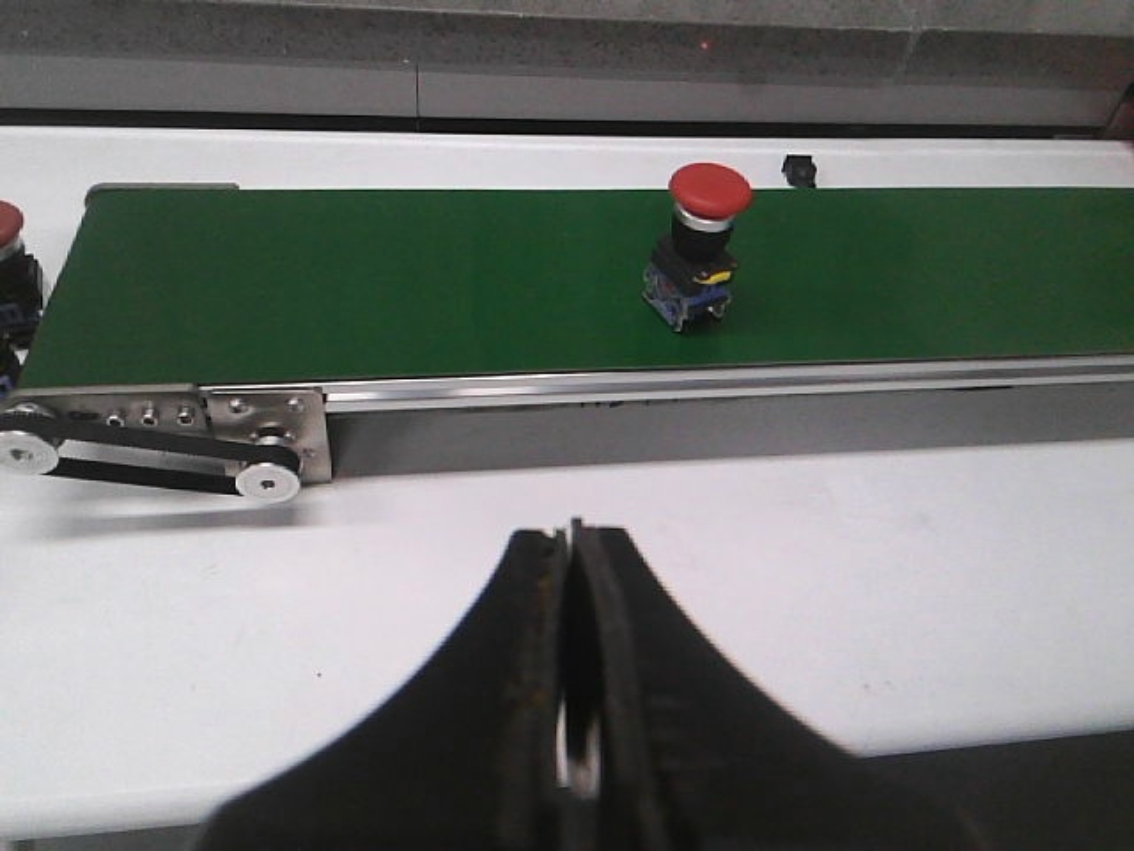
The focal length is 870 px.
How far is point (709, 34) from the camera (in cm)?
63.4
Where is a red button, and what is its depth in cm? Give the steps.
Pixel: (711, 190)
Endpoints: (672, 191), (752, 191)
Size in the image = 752 − 672 = 80 px
Real size ≈ 3.6 cm
Depth = focal length × real size ÷ size in the image = 870 × 3.6 ÷ 80 = 39.1 cm
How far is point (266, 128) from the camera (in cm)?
65.8
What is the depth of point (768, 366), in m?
0.43
